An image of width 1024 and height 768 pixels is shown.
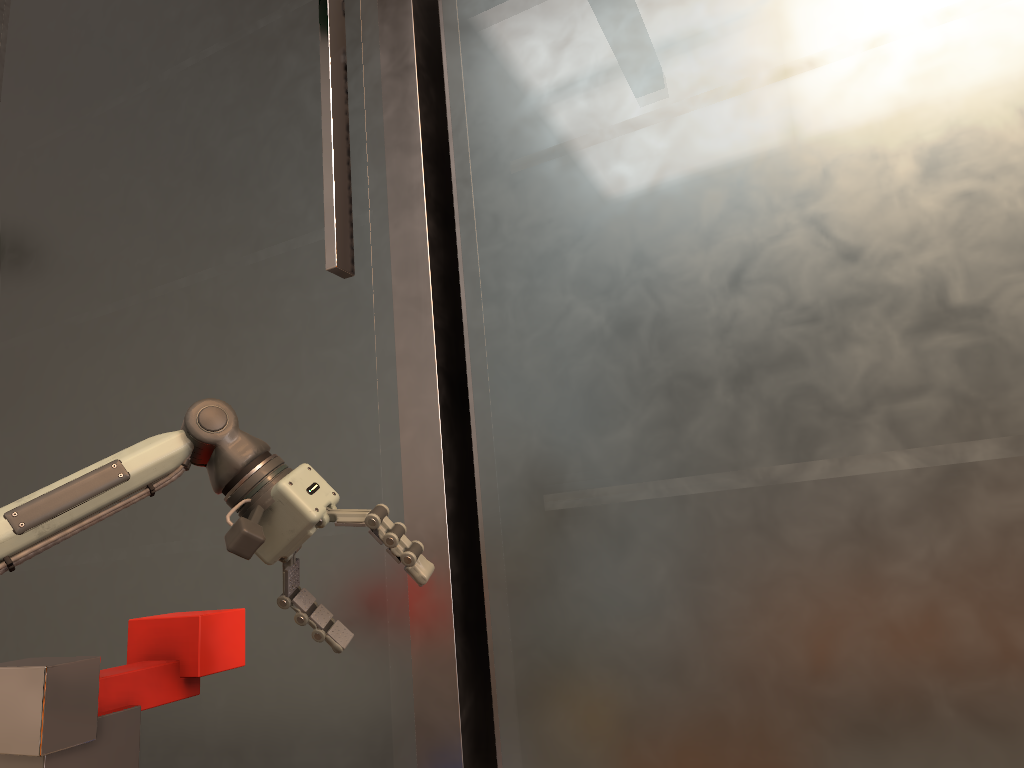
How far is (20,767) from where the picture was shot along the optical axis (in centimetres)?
64.5

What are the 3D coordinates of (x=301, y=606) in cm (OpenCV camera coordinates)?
(-20.8, 22.0, 65.8)

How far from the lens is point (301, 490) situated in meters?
0.615

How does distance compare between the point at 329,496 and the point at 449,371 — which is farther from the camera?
the point at 449,371

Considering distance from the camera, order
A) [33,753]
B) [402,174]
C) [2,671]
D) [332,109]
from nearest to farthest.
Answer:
1. [33,753]
2. [2,671]
3. [332,109]
4. [402,174]

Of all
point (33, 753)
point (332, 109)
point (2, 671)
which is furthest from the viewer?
point (332, 109)

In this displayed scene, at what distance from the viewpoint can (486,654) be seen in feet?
3.199

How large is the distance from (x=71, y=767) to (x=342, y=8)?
1051mm

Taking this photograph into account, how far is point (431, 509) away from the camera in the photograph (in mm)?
958

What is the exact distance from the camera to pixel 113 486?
1.841 feet

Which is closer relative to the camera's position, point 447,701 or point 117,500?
point 117,500

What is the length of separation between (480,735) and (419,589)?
0.215m

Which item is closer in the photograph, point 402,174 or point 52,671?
point 52,671

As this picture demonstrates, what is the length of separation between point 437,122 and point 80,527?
86.3 cm

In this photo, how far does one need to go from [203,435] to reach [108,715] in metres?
0.344

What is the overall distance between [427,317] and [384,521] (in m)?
0.466

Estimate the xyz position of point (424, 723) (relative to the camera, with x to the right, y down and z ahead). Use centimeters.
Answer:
(-11.9, 46.2, 90.4)

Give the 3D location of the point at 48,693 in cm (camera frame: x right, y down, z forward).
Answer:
(-44.4, 29.7, 63.8)

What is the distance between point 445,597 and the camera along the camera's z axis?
924mm

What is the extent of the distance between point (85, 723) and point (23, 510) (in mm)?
281

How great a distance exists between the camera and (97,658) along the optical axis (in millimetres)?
684

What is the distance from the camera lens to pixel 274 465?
62.6 centimetres

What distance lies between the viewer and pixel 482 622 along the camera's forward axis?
98.2cm
